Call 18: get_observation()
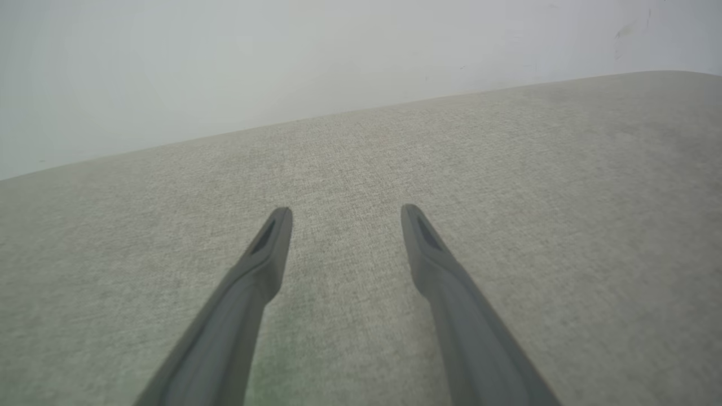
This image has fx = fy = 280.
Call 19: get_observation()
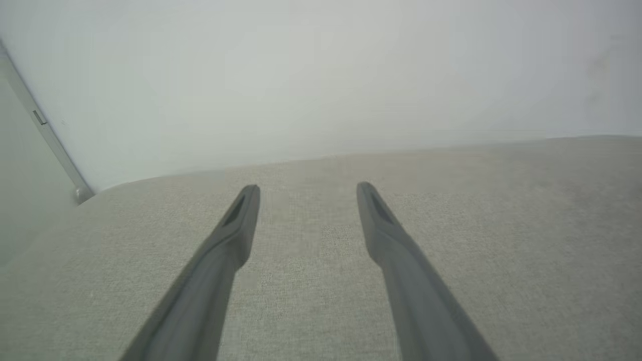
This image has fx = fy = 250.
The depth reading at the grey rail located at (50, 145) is 61.3 cm.
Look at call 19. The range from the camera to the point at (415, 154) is 43.2 cm.
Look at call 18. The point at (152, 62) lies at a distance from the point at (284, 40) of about 19.8 cm.
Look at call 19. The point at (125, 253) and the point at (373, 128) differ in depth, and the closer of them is the point at (125, 253).
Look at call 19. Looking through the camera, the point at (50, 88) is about 56.3 cm away.
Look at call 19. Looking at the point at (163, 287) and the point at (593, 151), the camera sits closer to the point at (163, 287).
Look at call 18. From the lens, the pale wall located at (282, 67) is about 44.0 cm away.
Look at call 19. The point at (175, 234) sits 29.4 cm from the camera.
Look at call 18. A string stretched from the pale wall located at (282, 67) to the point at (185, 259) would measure 38.5 cm.
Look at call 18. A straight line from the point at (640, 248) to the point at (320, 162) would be 18.7 cm long.
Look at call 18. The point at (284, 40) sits 41.8 cm from the camera.
